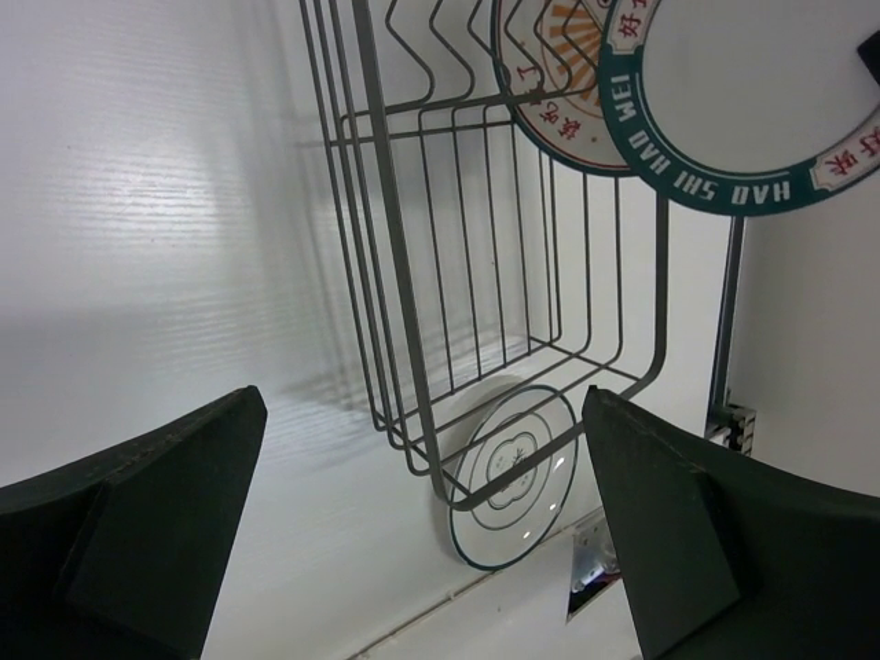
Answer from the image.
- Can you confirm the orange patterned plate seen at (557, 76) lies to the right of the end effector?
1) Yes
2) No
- 1
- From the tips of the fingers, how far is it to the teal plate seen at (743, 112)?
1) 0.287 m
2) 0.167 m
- 1
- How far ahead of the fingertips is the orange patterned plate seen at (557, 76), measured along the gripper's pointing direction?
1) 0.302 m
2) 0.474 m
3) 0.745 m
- 1
